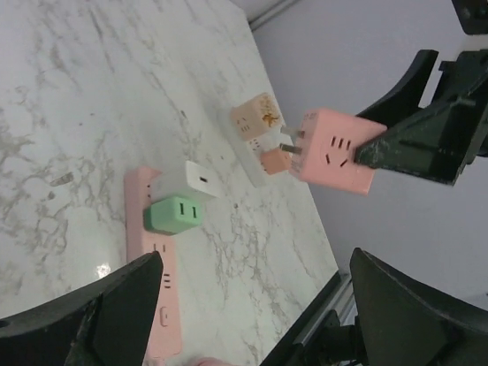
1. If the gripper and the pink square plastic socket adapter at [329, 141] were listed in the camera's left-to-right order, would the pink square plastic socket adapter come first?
No
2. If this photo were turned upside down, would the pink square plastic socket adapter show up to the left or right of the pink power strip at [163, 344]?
Left
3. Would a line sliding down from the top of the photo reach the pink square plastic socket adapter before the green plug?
Yes
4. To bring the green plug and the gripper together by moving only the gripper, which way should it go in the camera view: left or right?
Left
